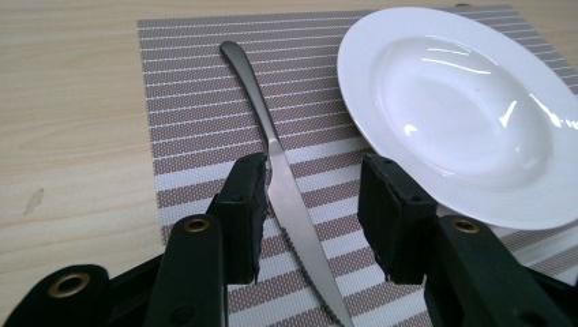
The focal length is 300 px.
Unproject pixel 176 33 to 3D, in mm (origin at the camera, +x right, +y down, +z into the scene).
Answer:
(-96, -111, 250)

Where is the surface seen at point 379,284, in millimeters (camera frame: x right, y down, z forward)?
(55, 73, 178)

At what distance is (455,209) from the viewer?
17.1 centimetres

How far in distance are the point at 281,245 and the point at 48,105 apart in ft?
0.59

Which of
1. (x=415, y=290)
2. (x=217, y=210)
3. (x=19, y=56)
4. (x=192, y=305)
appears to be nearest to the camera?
(x=192, y=305)

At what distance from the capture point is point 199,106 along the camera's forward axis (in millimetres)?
217

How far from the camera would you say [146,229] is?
17.0 cm

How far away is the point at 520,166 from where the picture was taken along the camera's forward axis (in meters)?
0.23

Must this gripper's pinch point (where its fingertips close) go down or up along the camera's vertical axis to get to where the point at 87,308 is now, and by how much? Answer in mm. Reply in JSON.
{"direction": "down", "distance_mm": 19}

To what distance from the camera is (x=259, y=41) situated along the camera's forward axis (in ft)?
0.87

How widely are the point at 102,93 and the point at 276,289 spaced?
0.18 metres

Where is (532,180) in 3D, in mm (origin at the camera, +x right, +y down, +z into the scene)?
(174, 12, 210)

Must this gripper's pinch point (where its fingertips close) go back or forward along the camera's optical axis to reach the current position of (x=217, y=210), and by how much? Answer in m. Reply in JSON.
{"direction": "back", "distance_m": 0.037}

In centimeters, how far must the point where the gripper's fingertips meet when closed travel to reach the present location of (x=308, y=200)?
8.5

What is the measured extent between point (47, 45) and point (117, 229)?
0.526 feet

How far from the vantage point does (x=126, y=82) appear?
216mm

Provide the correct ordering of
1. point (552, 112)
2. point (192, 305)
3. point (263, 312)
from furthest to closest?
1. point (552, 112)
2. point (263, 312)
3. point (192, 305)

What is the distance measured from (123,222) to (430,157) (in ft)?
0.70

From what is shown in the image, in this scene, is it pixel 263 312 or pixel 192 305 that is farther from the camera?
pixel 263 312

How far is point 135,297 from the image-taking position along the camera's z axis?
65mm

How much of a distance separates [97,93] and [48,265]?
0.12 metres

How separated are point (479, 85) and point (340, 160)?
6.49 inches

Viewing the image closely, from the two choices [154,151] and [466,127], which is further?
[466,127]

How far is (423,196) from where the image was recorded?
7.6 centimetres

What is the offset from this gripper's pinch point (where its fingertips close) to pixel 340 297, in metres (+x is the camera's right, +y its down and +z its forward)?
(0.020, 0.070, 0.057)

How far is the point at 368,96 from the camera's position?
0.700 ft

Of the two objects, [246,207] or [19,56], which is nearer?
[246,207]
